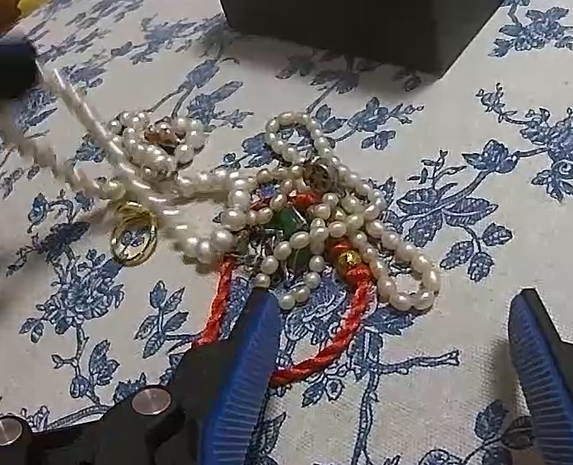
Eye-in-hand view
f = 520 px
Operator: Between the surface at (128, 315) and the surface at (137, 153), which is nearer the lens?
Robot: the surface at (128, 315)
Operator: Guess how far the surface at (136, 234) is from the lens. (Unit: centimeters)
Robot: 18.9 centimeters
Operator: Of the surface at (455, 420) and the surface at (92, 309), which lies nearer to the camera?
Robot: the surface at (455, 420)
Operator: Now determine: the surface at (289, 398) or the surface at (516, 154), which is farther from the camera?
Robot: the surface at (516, 154)
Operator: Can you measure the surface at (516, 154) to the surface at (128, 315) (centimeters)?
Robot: 14.2 centimeters
